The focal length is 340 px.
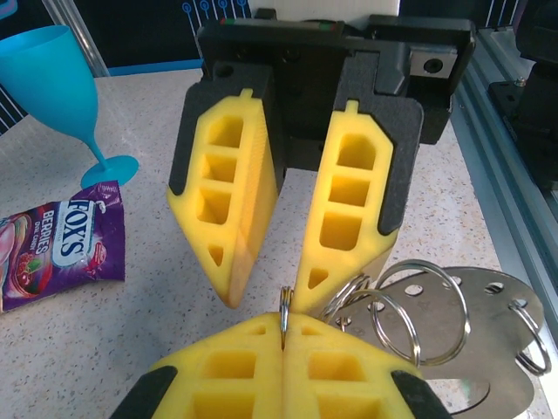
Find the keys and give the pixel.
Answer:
(484, 305)

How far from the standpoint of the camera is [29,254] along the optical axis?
31.0cm

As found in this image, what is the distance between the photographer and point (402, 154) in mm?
95

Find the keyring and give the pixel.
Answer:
(283, 305)

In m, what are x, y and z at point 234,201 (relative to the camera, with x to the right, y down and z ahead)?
(-0.013, -0.002, 0.102)

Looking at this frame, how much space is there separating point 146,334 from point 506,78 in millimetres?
533

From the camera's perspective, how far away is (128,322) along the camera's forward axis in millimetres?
279

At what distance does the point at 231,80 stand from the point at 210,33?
0.066 ft

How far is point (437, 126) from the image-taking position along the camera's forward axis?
128mm

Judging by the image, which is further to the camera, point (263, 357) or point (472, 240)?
point (472, 240)

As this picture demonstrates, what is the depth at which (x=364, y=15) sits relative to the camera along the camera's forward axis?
0.12 m

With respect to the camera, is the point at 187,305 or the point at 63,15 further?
the point at 63,15

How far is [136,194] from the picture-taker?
15.76 inches

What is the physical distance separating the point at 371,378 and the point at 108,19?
830 mm

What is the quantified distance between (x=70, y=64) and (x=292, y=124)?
30.1cm

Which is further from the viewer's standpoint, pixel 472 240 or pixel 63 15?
pixel 63 15

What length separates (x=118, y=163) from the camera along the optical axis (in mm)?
448

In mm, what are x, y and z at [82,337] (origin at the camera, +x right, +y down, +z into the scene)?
(-161, 105, 276)

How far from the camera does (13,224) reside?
13.19 inches
